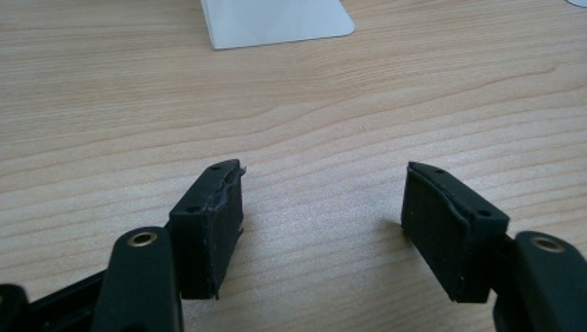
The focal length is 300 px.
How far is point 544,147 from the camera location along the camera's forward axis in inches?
5.17

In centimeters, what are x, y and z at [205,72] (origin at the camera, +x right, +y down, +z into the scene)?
(-4.4, -4.7, 15.2)

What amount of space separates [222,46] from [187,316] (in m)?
0.13

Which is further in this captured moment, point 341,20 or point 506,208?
point 341,20

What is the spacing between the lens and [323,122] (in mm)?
136

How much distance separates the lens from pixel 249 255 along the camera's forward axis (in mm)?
101

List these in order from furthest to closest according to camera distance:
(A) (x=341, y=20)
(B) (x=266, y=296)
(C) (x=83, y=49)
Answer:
(A) (x=341, y=20) > (C) (x=83, y=49) > (B) (x=266, y=296)

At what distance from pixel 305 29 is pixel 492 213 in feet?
0.48

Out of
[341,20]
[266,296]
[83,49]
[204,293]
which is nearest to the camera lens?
[204,293]

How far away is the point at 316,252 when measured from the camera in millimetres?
103

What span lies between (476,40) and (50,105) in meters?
0.23

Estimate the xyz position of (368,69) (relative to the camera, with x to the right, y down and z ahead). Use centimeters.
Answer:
(4.0, -5.1, 15.7)

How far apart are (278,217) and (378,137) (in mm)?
58

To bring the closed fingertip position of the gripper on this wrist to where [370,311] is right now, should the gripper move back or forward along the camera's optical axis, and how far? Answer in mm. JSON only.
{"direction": "back", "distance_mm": 20}

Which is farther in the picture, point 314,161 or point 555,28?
point 555,28

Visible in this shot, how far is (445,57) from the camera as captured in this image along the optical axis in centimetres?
16.6

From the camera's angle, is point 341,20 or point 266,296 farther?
point 341,20

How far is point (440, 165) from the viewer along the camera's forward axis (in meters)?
0.12

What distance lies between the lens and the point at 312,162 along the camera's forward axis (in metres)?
0.12

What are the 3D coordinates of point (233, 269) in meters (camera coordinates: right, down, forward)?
(-0.019, 0.034, 0.099)

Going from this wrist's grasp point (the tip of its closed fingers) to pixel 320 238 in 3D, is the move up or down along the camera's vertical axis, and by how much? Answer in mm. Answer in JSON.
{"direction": "down", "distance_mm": 19}

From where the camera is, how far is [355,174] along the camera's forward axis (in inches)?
4.74

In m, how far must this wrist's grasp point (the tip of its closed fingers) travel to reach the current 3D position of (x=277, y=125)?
0.04

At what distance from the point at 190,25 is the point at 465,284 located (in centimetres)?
18.2

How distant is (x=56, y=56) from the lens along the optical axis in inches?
6.10

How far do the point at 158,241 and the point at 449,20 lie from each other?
0.21 metres

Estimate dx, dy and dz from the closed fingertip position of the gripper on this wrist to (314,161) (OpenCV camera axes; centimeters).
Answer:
(-0.1, -0.9, 1.1)
